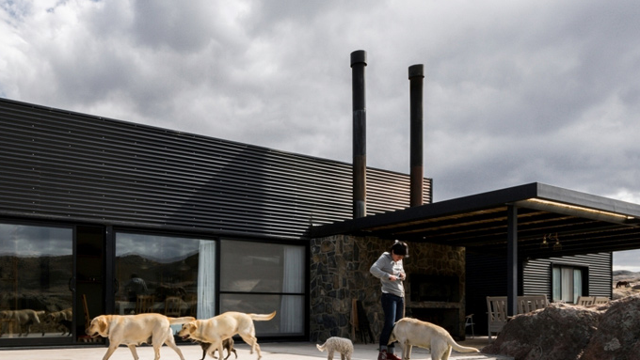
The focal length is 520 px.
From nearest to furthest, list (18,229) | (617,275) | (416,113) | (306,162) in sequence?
(18,229)
(306,162)
(416,113)
(617,275)

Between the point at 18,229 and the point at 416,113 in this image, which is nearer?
the point at 18,229

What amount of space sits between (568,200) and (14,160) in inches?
376

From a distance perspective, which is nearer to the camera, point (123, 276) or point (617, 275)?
point (123, 276)

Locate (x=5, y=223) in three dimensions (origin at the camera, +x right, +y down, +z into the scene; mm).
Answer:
(-5653, 742, 8464)

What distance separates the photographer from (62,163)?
930cm

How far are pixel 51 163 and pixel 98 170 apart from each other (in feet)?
2.94

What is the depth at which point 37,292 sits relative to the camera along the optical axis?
8.59 metres

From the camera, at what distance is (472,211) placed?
10.0 m

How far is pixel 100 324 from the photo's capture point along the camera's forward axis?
6539mm

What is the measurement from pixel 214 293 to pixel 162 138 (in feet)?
11.5

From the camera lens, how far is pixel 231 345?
7992 millimetres

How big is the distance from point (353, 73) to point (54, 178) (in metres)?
8.33

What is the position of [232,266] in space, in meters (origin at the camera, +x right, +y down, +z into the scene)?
(-1.99, 1.95, 11.40)

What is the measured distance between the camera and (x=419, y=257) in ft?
45.5

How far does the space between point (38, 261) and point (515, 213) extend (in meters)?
8.45

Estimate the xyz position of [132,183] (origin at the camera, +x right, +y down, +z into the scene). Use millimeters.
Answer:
(-3821, 66, 10086)

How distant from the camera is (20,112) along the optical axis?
8.88 meters

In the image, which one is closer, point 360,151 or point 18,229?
point 18,229

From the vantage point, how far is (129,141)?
10.2 m

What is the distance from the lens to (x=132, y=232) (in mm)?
9966

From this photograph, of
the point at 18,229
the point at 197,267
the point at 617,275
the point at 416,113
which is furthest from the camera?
the point at 617,275

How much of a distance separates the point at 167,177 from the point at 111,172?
120cm
